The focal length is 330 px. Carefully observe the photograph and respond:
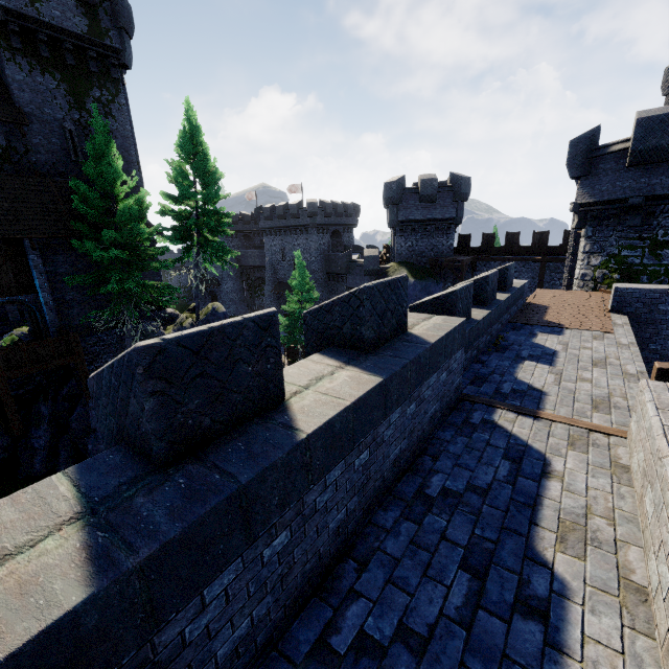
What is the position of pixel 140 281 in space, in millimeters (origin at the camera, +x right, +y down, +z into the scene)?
(-9891, -2693, 17062)

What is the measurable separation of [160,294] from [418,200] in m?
21.1

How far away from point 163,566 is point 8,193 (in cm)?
2339

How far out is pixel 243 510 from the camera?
2.40 meters

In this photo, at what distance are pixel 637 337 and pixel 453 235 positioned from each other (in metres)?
18.3

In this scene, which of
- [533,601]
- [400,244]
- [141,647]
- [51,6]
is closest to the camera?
[141,647]

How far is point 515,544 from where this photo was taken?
368 cm

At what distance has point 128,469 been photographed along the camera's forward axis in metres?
2.54

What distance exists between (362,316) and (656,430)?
3.73m

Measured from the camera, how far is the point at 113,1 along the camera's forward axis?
20.6 m

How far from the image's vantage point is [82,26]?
19672 mm

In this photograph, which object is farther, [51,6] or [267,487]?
[51,6]

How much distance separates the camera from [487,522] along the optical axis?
13.0 ft

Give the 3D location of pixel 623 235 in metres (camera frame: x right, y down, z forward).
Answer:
(13.99, -4.78, 16.19)

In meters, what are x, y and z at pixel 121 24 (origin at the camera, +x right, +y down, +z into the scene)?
(-13.30, -19.37, 20.91)

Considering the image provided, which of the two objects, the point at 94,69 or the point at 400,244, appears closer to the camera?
the point at 94,69

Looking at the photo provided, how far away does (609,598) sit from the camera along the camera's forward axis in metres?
3.11

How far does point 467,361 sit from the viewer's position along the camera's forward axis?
8.31m

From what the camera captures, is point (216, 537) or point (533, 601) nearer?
point (216, 537)

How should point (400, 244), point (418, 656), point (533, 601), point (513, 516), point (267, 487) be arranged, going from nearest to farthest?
point (267, 487), point (418, 656), point (533, 601), point (513, 516), point (400, 244)

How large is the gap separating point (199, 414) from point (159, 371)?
519 millimetres

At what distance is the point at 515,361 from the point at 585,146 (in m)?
15.3

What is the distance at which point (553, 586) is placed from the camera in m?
3.24
